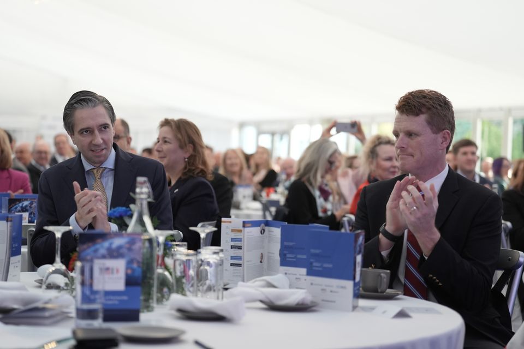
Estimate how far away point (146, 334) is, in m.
1.44
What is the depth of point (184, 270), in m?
1.89
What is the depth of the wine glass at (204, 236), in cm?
199.8
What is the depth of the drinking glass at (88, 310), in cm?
150.3
